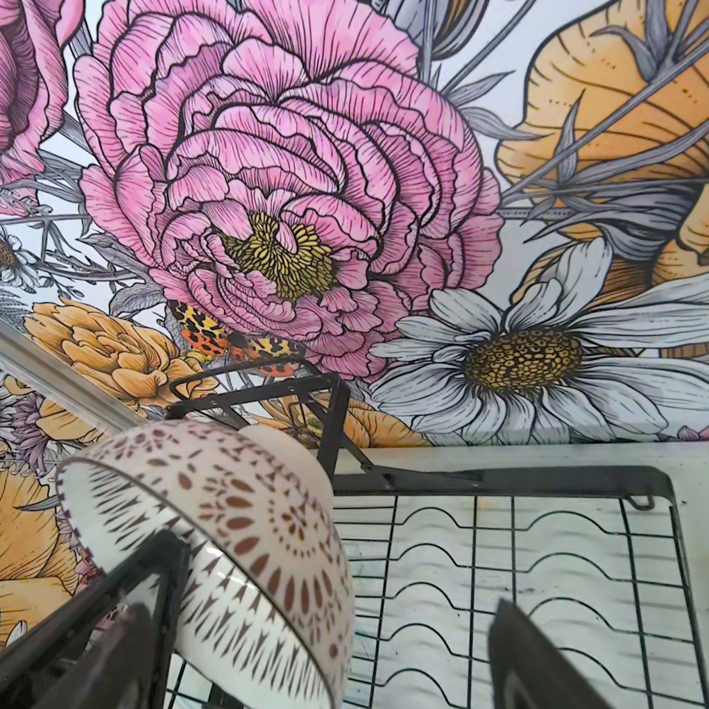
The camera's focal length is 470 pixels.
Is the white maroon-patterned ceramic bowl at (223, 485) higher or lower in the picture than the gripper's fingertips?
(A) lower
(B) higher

(B)

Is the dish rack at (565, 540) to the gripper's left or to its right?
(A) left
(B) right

(B)

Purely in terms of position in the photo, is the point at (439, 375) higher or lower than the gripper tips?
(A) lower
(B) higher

(B)

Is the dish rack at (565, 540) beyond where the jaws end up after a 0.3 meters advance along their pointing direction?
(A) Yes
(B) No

(B)

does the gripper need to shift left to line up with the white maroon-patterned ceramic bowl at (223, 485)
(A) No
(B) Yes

(B)

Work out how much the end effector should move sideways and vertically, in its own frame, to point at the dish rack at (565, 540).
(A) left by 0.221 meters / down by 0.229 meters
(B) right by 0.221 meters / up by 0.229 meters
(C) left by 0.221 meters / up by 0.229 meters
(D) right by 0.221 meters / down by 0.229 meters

(D)

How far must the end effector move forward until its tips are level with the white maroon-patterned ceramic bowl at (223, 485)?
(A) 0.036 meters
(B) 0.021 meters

(A)

